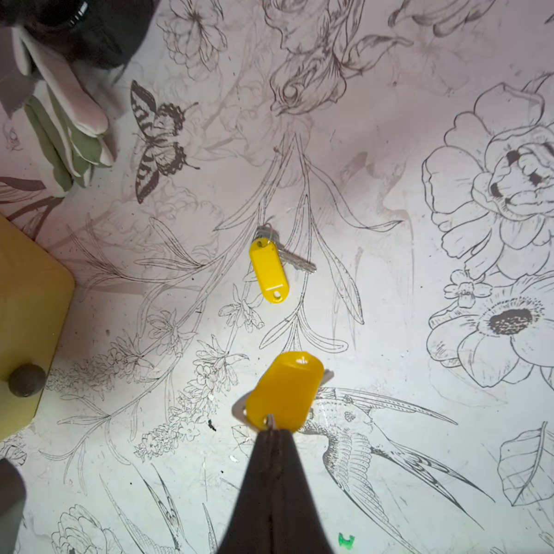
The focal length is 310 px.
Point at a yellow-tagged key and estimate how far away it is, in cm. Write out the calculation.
Location: (263, 250)
Edges: (258, 237), (279, 302)
Size in the image = sqrt((279 - 258)^2 + (302 - 237)^2) = 68 px
True size ≈ 4.9 cm
Distance from the camera = focal length * true size / size in the image = 310 * 4.9 / 68 = 22.3 cm
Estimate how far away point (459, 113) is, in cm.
19.0
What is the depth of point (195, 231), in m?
0.26
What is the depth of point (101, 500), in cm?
34.6
